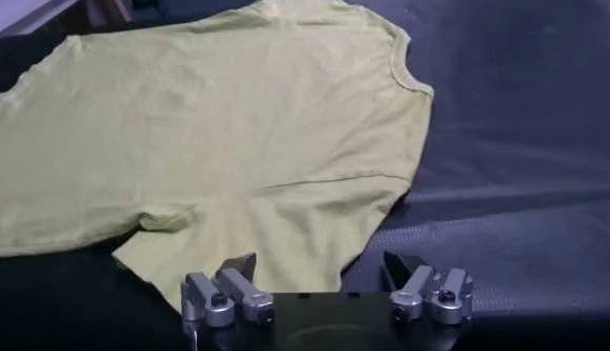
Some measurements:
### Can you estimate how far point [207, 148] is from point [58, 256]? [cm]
Somewhere around 15.7 centimetres.

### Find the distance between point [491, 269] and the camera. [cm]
Depth: 22.9 centimetres.

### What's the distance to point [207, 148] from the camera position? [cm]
Estimated at 35.5 centimetres.

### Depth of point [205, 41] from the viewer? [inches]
I'd estimate 21.4 inches.

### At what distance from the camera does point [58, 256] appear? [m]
0.286 metres from the camera.

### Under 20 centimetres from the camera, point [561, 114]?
no

